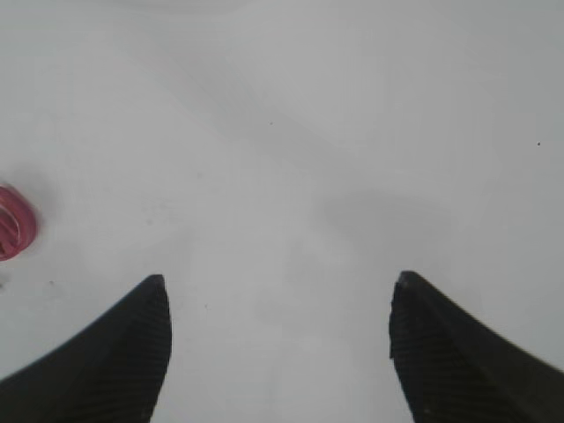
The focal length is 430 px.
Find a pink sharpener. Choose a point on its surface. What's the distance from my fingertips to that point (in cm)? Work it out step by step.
Where the fingertips would meet: pixel (279, 285), depth ≈ 12.1 cm
Pink sharpener: pixel (14, 223), depth ≈ 25.6 cm
Ahead = object depth − fingertip depth = 25.6 − 12.1 = 13.5 cm
Right of the fingertips ≈ -15.6 cm
Down from the fingertips ≈ -0.9 cm
Straight-line distance = √(ahead² + right² + down²) = √(13.5² + (-15.6)² + (-0.9)²) = 20.6 cm
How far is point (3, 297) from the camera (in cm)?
27.6
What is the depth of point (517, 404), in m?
0.063
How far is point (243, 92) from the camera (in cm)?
28.1
